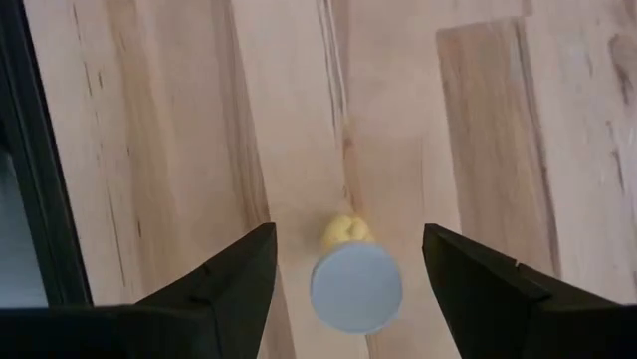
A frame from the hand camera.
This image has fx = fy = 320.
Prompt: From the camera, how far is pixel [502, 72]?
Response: Around 14.4 centimeters.

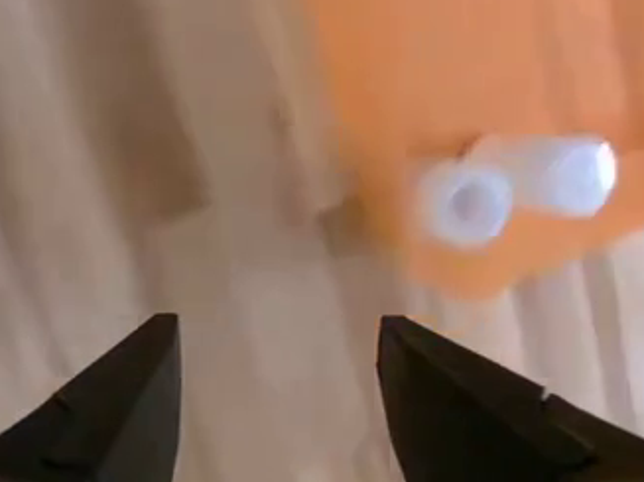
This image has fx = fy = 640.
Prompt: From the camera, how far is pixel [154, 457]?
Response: Around 8.2 centimeters.

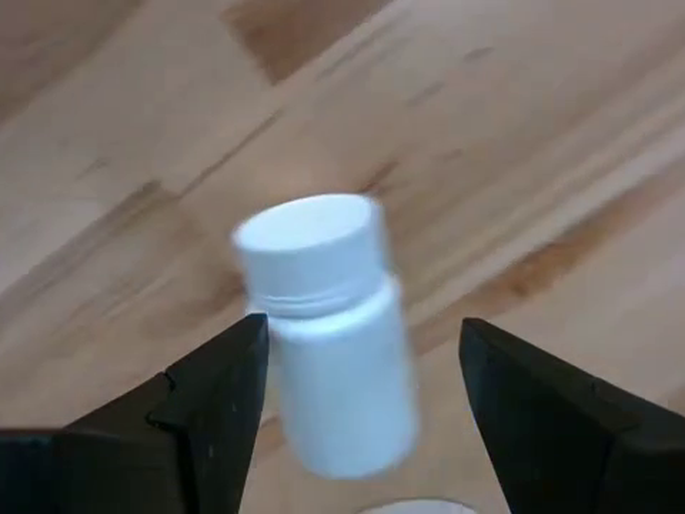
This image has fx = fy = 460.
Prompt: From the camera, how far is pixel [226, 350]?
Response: Around 8.3 centimeters.

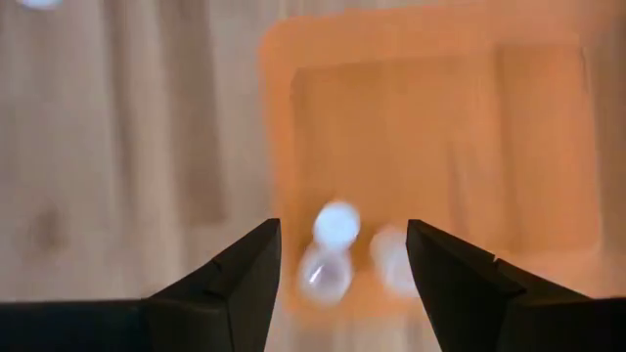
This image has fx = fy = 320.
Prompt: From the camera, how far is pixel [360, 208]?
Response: Around 25.1 centimeters.

